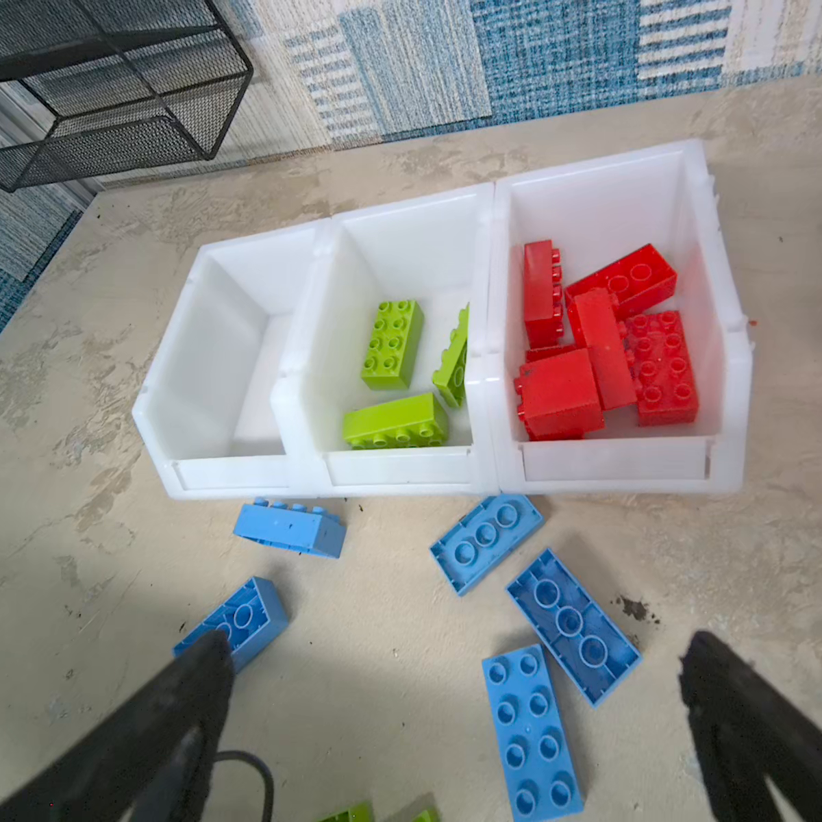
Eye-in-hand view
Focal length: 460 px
For someone facing the lens head-on, which arm, left or right, would have to reach across their body to touch the containers at (229, 469)? -> Left
Moving the containers at (229, 469) away from the photo's centre by pushing: which side is the pusher on, left or right? -> Right
